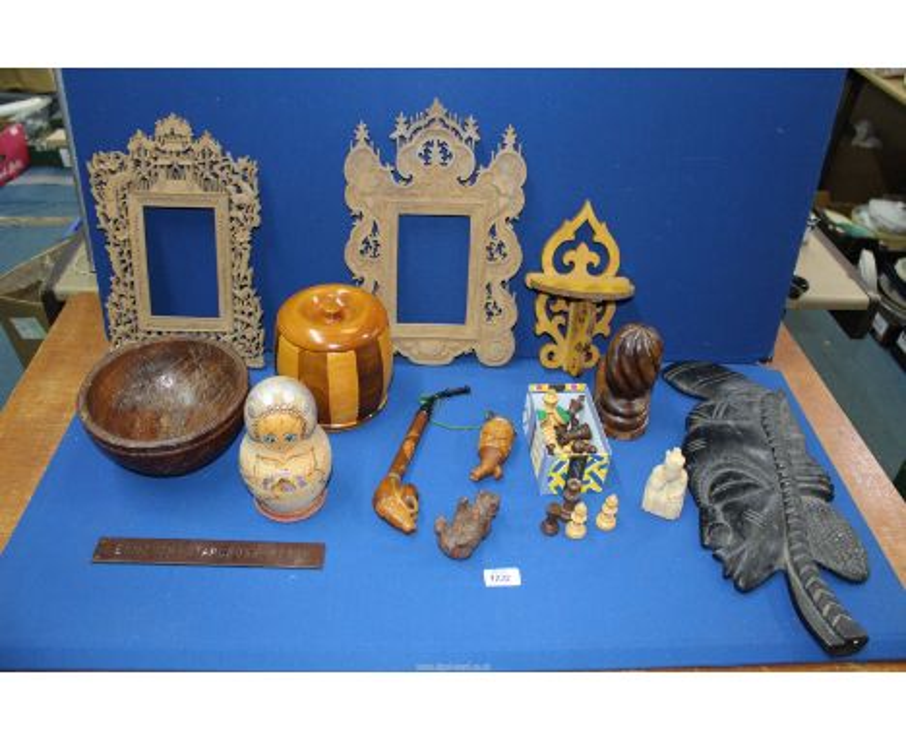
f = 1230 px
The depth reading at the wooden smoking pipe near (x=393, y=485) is 1.58 m.
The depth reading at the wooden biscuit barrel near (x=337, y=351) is 1.59 m.
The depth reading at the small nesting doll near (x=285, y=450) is 1.49 m.
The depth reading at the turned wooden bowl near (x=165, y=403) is 1.66 m.
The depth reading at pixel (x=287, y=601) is 1.48 m.
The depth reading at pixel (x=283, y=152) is 1.67 m.
